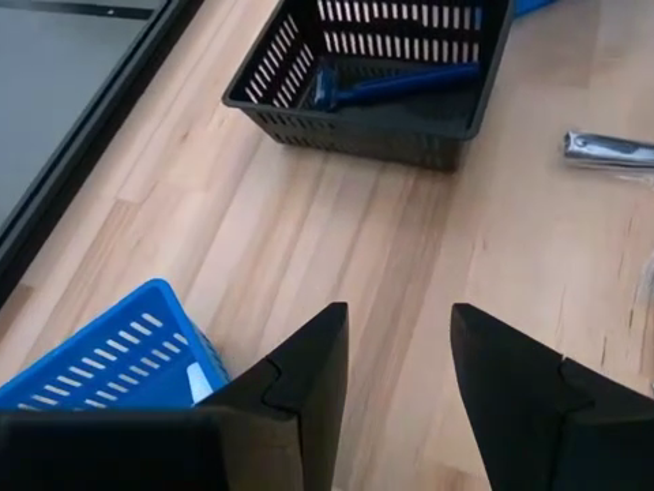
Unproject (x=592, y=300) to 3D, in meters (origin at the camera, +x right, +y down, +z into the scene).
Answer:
(0.135, 0.028, 0.214)

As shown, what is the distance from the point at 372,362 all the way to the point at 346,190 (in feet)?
0.364

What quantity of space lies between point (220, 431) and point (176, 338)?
0.224 meters

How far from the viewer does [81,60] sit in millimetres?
2001

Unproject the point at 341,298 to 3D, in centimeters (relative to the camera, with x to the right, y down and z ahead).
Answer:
(0.9, 3.0, 25.1)

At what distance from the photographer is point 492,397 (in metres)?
0.078

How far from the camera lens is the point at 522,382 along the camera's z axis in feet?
0.215

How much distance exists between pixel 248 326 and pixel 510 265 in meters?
0.151

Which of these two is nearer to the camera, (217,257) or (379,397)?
(379,397)

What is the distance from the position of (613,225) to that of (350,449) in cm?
18.2

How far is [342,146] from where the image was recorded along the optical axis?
0.282 metres

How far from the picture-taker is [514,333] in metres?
0.082

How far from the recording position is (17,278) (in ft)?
1.039

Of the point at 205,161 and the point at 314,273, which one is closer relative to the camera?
the point at 314,273

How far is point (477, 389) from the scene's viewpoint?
0.278 feet

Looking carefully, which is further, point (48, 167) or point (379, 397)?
point (48, 167)

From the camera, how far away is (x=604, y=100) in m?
0.264

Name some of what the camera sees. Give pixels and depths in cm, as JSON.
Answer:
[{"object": "blue razor", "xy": [393, 85], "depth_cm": 29.9}, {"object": "blue bin", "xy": [113, 362], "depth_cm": 23.6}]
